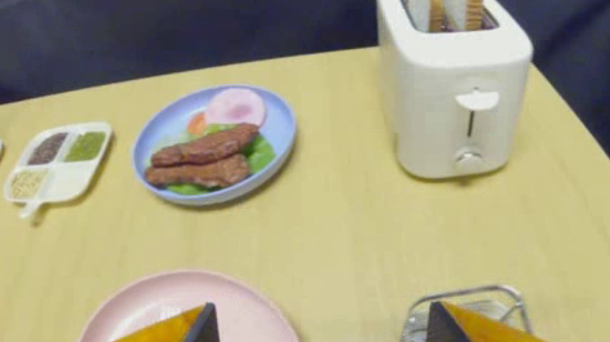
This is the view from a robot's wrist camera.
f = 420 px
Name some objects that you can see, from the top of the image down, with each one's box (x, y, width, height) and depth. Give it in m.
1. blue plate: [132, 85, 164, 121], 0.502 m
2. white divided sauce dish: [5, 121, 107, 83], 0.442 m
3. grilled meat: [151, 123, 107, 45], 0.439 m
4. grilled meat: [145, 154, 106, 34], 0.415 m

